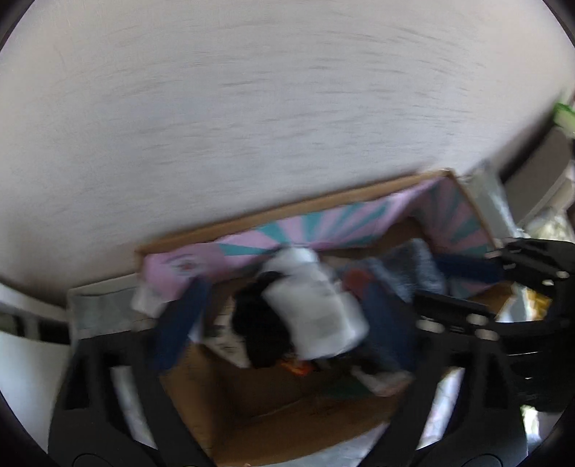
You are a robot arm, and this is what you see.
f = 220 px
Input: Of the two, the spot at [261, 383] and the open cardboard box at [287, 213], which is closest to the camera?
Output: the open cardboard box at [287, 213]
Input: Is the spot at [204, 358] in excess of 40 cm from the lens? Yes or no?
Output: no
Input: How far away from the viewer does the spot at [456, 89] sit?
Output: 9.1 cm
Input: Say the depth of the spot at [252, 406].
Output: 17.6 cm
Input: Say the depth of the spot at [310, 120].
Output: 9.1 cm
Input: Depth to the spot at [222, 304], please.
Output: 20.6 cm
